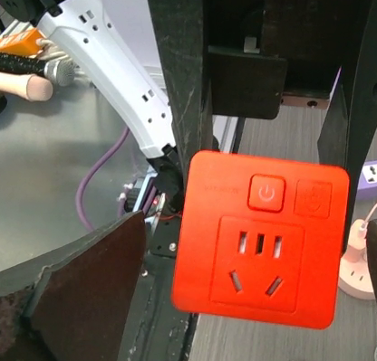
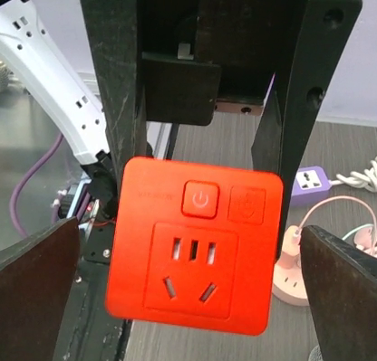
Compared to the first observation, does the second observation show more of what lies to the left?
No.
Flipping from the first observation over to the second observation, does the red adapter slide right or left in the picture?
Left.
